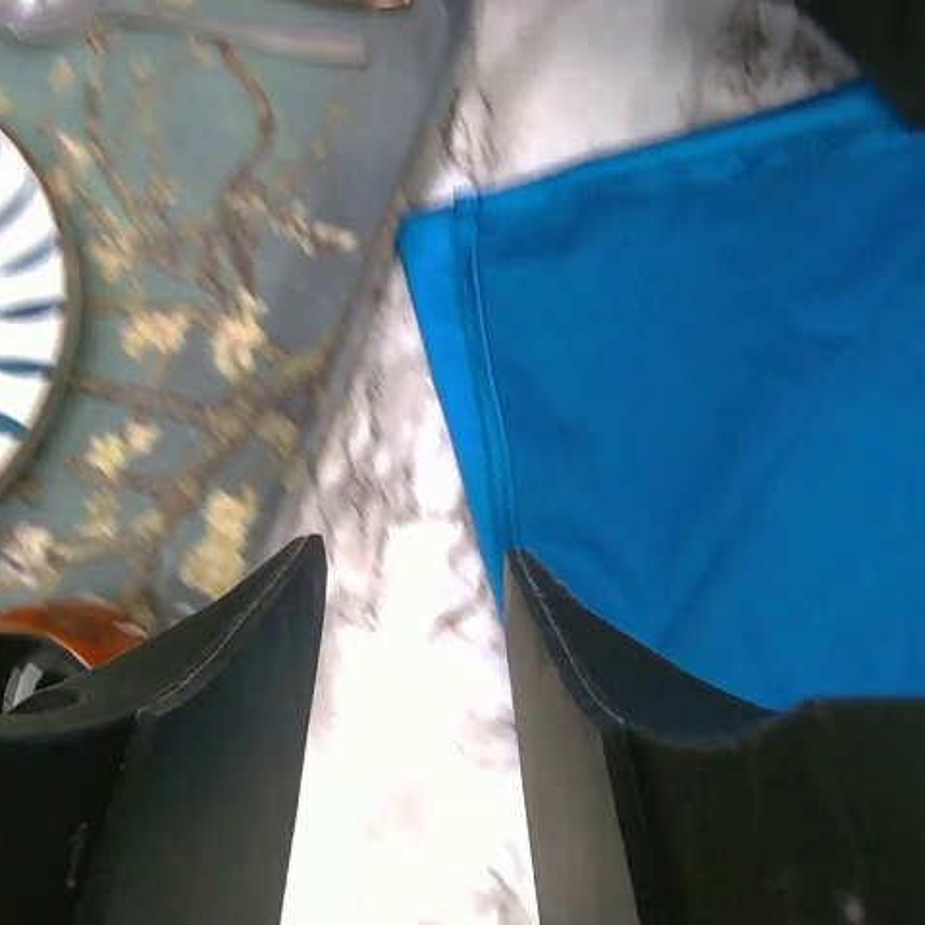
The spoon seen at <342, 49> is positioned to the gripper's left.
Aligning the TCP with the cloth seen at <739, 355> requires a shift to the right.
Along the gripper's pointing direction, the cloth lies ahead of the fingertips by 5.2 in.
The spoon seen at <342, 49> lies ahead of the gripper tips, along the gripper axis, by 9.8 in.
